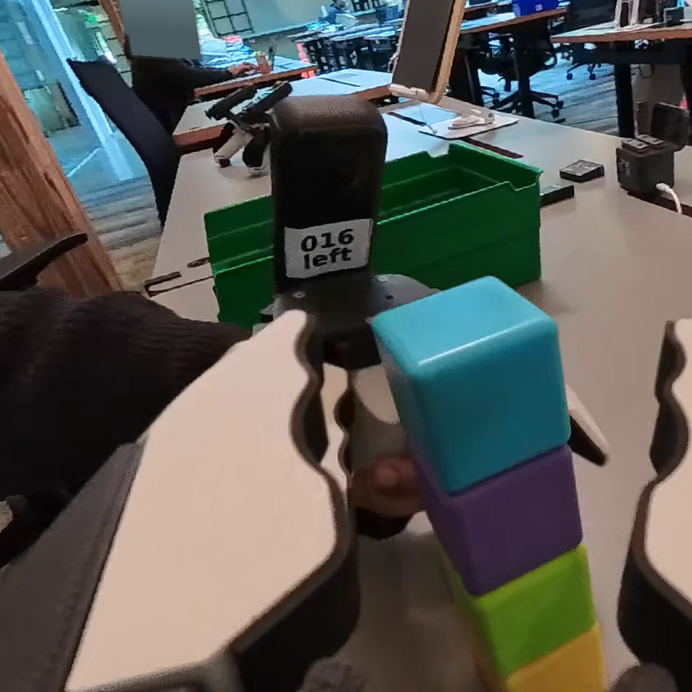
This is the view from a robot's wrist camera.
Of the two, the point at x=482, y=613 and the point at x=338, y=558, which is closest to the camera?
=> The point at x=338, y=558
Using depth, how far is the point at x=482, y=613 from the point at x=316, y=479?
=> 12.7 centimetres
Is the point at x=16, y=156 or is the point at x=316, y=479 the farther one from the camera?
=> The point at x=16, y=156
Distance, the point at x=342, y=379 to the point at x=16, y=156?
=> 187.5 centimetres
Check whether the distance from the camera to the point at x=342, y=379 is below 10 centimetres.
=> Nope
